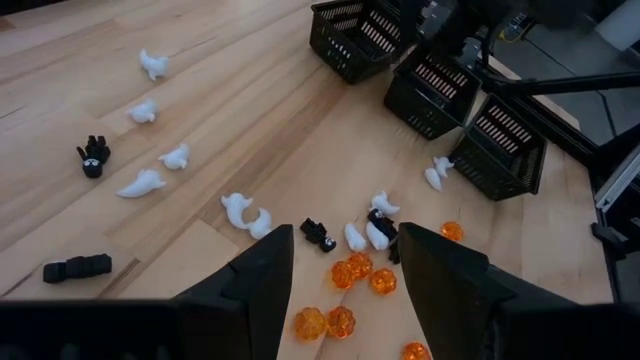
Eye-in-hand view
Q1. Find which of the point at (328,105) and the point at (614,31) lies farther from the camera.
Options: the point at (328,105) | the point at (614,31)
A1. the point at (614,31)

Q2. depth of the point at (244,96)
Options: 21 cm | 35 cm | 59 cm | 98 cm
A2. 35 cm

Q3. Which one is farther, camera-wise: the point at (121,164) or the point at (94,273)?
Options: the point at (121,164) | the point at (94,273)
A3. the point at (121,164)

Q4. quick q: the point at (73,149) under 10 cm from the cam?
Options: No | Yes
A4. No

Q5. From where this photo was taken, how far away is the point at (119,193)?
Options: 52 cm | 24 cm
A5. 24 cm

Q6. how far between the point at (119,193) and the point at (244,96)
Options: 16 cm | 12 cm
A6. 16 cm

